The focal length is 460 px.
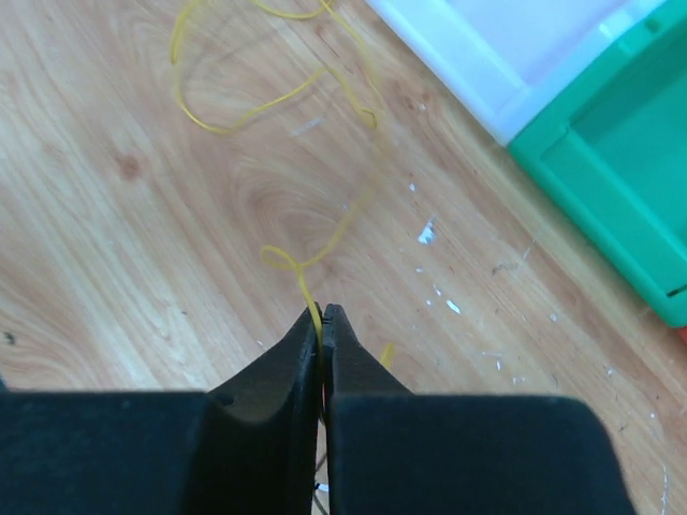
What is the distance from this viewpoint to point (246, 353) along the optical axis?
24.3 cm

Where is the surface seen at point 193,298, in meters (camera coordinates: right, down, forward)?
(-0.081, 0.022, 0.249)

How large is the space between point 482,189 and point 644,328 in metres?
0.115

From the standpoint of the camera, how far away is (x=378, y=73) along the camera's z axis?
0.278 metres

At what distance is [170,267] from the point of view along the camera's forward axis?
25.2 cm

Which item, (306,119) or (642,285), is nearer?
(642,285)

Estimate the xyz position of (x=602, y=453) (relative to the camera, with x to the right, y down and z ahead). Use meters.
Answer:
(0.018, 0.013, 0.031)

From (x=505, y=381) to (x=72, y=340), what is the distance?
22.9 centimetres

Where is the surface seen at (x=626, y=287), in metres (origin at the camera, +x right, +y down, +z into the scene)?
(0.155, 0.016, 0.251)

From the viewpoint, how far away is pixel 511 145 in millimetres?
235

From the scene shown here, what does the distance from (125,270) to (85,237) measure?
31mm

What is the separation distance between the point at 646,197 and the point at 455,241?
0.372ft

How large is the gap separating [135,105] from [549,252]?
254 mm

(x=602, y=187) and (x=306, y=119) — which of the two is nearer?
(x=602, y=187)

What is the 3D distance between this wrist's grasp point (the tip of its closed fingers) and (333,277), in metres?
0.102

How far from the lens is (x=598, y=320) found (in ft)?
0.811

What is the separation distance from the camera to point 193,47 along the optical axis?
0.281 m

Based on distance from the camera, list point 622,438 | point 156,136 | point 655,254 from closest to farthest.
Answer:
point 655,254, point 622,438, point 156,136

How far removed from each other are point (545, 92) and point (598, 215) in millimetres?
64

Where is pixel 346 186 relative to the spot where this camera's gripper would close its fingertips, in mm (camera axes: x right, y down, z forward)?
(7, -59, 113)

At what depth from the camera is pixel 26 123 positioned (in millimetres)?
269

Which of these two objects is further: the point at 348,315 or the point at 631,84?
the point at 631,84

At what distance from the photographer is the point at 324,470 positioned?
5.3cm

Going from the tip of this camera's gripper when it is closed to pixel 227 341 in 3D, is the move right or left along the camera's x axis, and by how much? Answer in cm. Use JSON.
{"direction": "left", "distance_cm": 5.6}

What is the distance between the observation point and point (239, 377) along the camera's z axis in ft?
0.283

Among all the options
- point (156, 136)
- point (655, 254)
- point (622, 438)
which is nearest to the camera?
point (655, 254)

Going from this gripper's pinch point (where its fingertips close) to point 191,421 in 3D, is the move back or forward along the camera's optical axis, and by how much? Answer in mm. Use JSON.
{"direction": "back", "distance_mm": 117}
